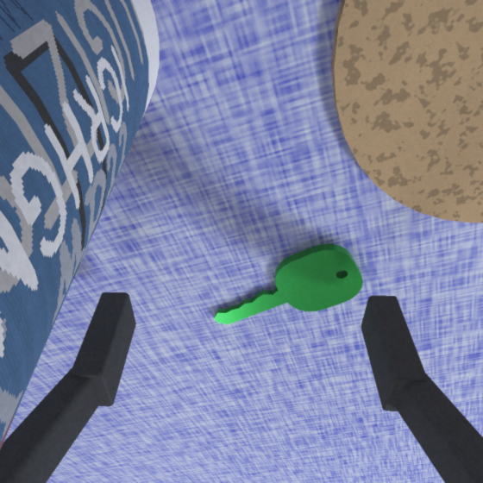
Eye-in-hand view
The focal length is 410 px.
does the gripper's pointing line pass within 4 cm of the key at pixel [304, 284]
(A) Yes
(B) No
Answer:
A
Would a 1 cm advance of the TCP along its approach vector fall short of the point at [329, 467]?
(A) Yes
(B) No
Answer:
A
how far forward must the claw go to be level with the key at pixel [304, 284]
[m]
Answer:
0.013 m.
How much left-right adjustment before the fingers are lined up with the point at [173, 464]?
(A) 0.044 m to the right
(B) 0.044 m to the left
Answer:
B
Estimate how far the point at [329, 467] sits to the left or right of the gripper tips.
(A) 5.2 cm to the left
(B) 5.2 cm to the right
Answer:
B
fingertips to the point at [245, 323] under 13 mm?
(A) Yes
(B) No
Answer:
B
